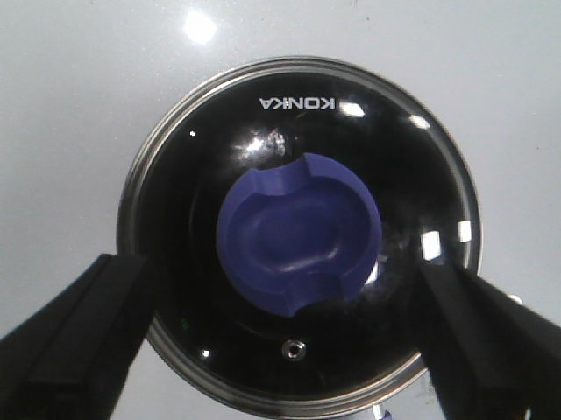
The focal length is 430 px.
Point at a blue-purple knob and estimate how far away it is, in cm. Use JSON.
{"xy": [299, 227], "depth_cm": 16.2}
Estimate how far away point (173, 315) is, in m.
0.203
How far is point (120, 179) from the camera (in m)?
0.300
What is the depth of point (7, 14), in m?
0.313
